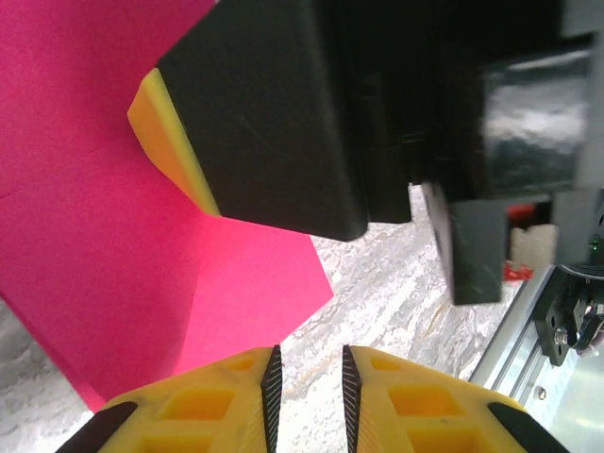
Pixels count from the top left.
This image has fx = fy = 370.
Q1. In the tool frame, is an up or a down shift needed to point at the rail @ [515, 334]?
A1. To aim directly at the rail @ [515, 334], the end effector must shift, in its own frame, down.

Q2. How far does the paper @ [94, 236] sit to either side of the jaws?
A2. Measured sideways from the fingers, the position of the paper @ [94, 236] is 6cm to the left.

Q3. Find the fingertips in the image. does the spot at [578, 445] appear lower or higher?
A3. In the image, the spot at [578, 445] appears lower than the fingertips.

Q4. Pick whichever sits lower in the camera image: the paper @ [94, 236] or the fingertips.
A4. The fingertips are lower in the camera image.

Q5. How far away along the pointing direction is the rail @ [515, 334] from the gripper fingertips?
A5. Counting only the direction the gripper points, the rail @ [515, 334] is ahead of the jaw tips by 16cm.

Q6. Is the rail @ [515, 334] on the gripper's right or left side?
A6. From the hand's current position, the rail @ [515, 334] is to the right.

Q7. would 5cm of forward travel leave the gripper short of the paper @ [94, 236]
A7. no

